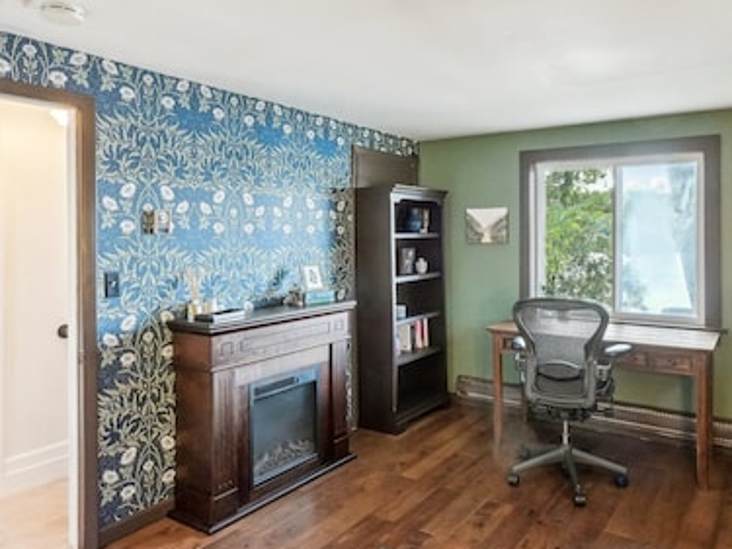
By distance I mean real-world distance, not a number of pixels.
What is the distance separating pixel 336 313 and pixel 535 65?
191 centimetres

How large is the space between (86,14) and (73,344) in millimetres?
1453

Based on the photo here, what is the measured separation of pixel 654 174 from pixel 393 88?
2.06 metres

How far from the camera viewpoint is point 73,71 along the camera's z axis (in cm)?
262

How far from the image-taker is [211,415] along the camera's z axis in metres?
2.91

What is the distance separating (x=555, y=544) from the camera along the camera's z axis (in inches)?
102

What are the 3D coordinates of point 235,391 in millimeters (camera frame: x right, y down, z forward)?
(-663, 602, 3003)

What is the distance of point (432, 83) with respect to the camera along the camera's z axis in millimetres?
2997

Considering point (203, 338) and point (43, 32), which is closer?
point (43, 32)

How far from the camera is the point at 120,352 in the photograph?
284 centimetres

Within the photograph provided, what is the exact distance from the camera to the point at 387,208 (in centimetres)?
405

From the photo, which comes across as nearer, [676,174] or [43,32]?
[43,32]

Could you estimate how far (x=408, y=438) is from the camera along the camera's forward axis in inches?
159

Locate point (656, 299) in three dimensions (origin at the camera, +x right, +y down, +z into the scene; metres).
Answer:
(2.12, 0.18, 3.82)

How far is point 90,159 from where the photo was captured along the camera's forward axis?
106 inches

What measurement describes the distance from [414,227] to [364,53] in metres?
2.18

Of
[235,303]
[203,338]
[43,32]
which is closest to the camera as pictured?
[43,32]

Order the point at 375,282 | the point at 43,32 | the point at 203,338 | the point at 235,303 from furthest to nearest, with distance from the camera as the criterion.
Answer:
the point at 375,282 → the point at 235,303 → the point at 203,338 → the point at 43,32

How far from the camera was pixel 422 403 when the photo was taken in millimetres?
4538

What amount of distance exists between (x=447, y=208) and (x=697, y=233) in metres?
1.98

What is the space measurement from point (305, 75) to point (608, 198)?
2.44 meters

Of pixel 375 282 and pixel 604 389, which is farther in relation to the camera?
pixel 375 282

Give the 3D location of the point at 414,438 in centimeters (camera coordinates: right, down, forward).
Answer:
(37, 117, 402)
